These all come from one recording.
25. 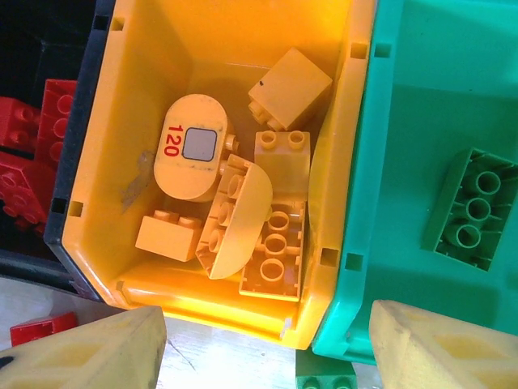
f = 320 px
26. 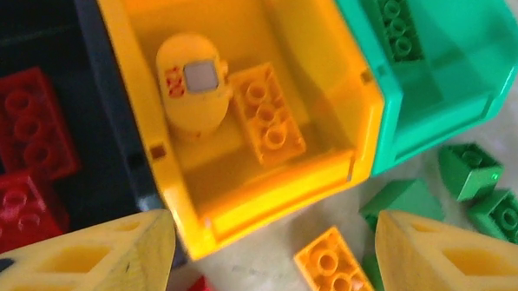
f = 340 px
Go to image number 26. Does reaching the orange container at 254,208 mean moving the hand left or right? left
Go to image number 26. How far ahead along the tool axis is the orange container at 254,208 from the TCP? Approximately 2.7in.
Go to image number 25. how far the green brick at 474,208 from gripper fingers roughly 6.0in
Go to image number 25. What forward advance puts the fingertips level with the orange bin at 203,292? About 2.4in along the axis.
